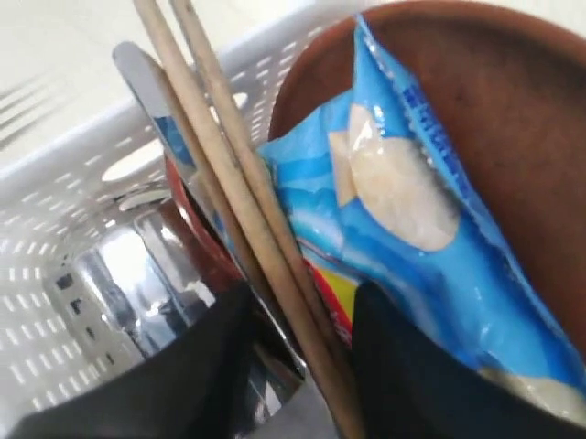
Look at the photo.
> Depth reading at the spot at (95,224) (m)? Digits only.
0.139
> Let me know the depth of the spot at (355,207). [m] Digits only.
0.110
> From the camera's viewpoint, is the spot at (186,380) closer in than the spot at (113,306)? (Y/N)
Y
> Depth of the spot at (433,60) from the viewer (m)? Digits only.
0.116
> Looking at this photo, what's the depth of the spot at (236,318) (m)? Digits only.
0.093
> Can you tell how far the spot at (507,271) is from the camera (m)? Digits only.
0.106
